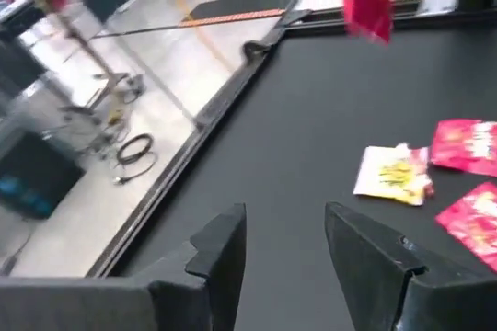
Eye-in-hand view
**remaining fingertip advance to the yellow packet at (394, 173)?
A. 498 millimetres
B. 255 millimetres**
B

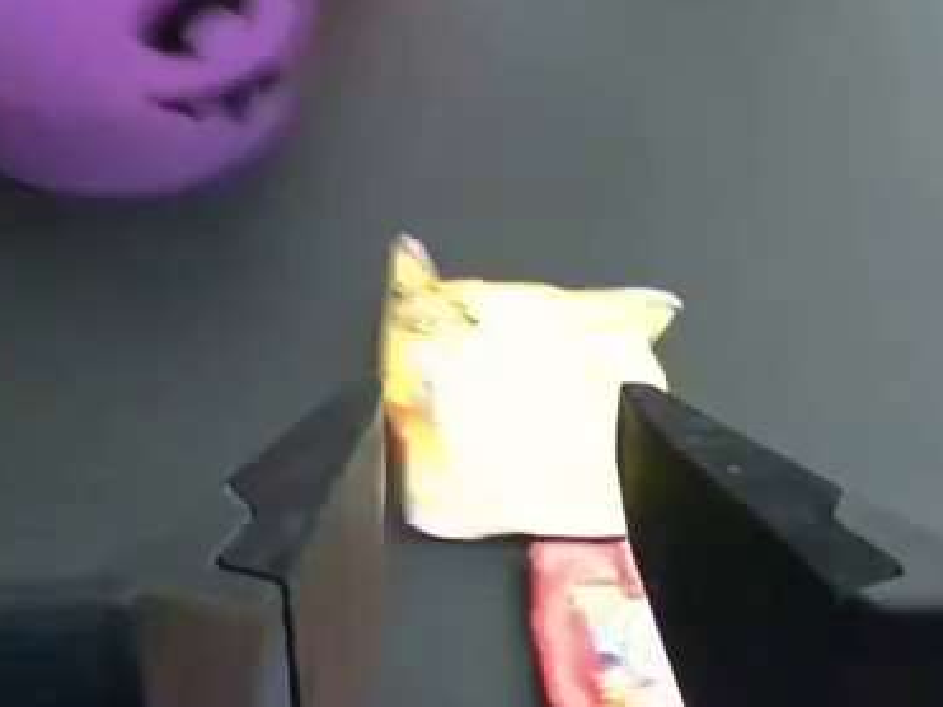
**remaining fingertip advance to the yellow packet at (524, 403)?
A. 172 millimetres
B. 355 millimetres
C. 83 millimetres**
C

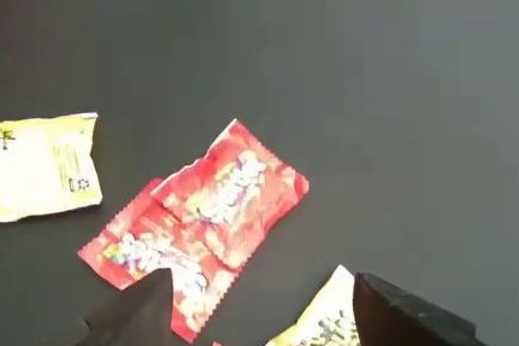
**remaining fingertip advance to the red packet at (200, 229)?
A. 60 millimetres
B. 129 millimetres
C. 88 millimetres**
B

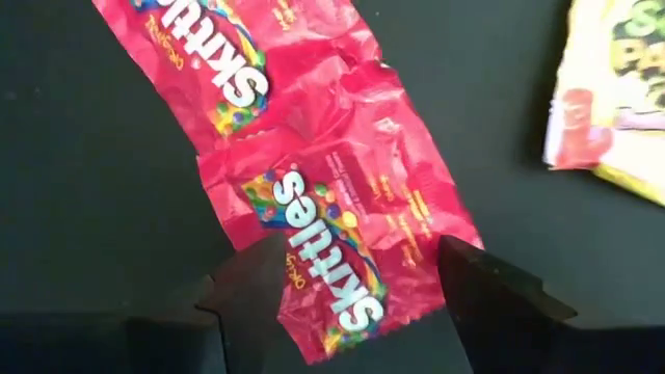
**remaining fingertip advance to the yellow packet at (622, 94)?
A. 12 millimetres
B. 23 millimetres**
A

